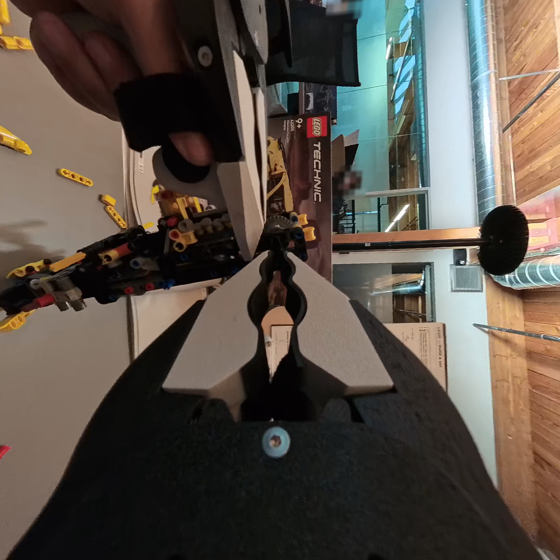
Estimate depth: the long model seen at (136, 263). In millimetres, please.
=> Looks like 169 mm.
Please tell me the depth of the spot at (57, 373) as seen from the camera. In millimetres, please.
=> 230 mm.
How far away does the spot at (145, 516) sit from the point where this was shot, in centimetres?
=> Around 4.0 cm.
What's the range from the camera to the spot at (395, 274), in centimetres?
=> Depth: 399.2 cm.
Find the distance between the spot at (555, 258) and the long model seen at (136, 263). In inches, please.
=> The distance is about 113.5 in.
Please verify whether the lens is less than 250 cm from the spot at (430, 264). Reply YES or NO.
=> NO
